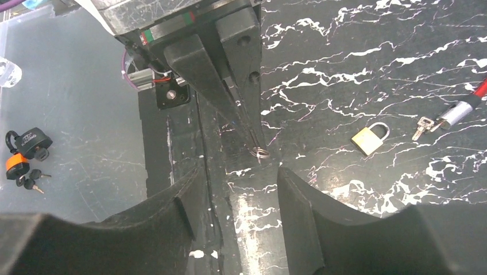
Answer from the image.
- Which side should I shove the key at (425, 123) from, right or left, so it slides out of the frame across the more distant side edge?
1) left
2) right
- 2) right
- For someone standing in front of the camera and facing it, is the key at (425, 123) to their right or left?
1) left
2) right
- 1) left
